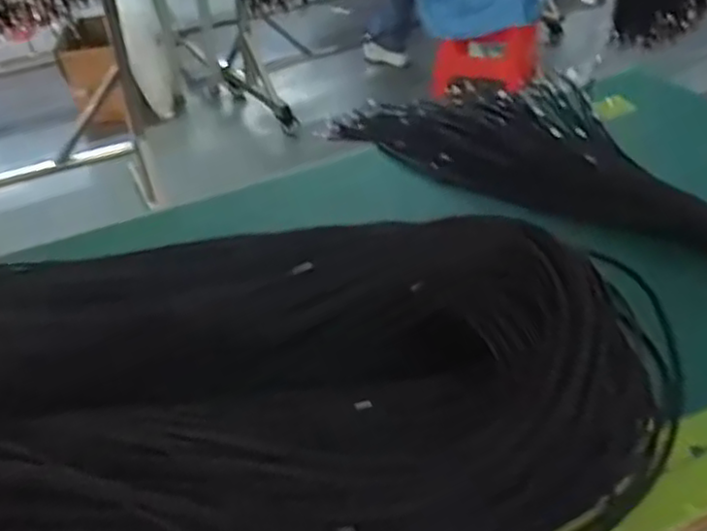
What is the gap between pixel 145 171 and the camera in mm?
1965

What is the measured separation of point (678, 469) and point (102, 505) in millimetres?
441

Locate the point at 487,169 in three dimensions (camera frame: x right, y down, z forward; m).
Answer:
(0.151, -0.111, 0.812)

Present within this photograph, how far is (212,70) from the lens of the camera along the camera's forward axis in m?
2.747

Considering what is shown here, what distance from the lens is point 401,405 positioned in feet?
1.709

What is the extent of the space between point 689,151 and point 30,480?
2.839 feet

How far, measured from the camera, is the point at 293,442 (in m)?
0.497

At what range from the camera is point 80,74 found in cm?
235.4

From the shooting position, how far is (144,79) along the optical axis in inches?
96.64

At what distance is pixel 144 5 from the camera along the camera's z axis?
7.786 ft

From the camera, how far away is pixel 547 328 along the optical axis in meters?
0.500

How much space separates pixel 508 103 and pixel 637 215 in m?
0.282

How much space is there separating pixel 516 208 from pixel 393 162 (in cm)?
19.3

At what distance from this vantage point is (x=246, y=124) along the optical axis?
2821mm

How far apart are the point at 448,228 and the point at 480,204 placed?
24.2 cm

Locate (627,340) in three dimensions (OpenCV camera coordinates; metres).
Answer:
(0.242, 0.067, 0.640)

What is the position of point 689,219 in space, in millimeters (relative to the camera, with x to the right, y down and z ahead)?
(343, -47, 746)
